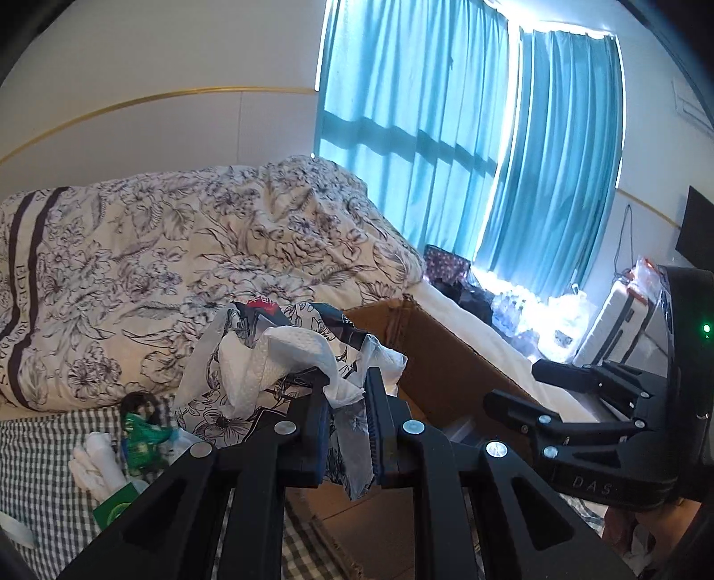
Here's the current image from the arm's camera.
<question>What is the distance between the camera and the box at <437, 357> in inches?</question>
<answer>13.0</answer>
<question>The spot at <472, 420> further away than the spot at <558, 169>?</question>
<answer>no</answer>
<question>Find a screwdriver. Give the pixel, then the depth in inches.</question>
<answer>not in this picture</answer>
